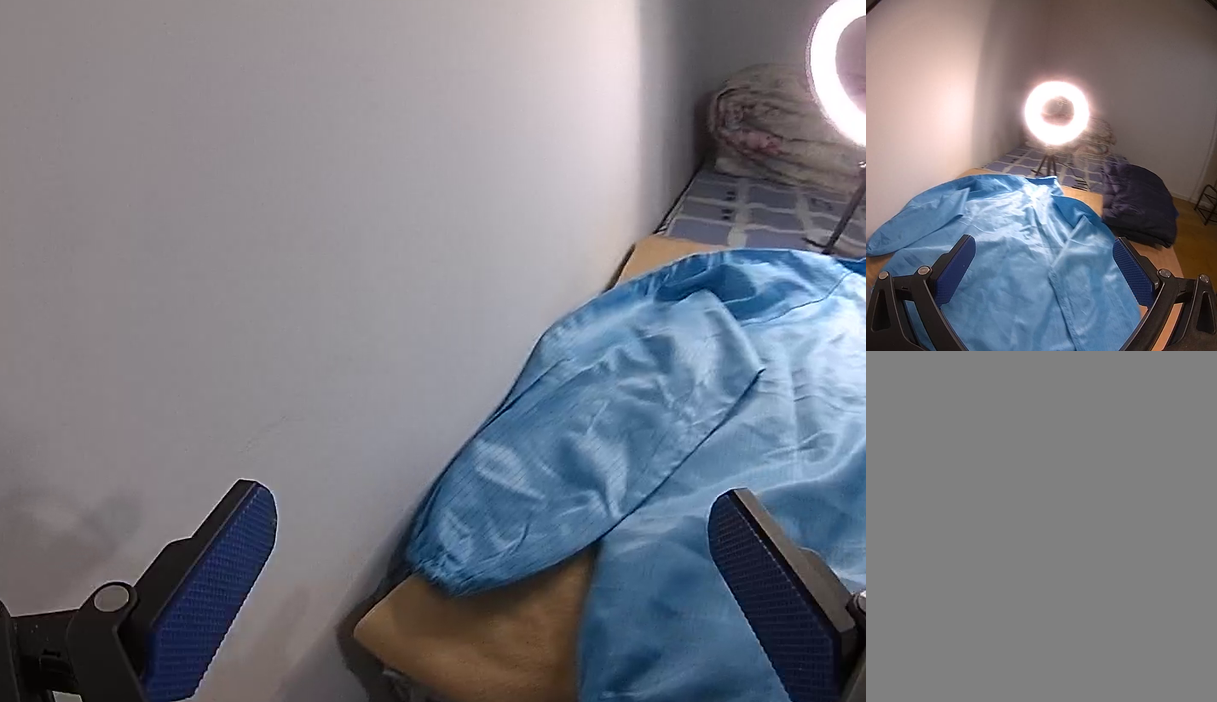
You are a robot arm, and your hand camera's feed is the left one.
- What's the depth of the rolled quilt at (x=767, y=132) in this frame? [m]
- 1.028m
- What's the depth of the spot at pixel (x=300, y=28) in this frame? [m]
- 0.216m
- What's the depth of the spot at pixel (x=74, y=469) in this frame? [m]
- 0.173m
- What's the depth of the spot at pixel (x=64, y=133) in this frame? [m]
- 0.143m
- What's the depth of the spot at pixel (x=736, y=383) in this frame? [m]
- 0.455m
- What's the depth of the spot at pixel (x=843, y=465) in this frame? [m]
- 0.337m
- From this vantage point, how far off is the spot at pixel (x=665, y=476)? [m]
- 0.392m
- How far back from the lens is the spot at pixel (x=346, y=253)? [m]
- 0.285m
